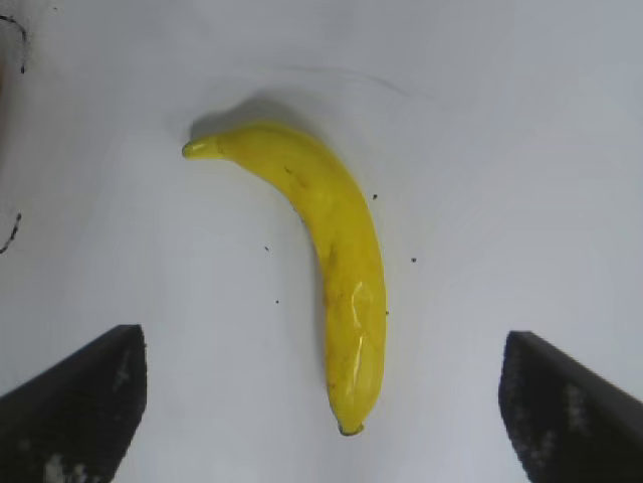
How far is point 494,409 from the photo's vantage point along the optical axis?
0.284 m

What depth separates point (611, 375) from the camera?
10.99 inches

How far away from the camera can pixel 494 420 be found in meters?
0.284
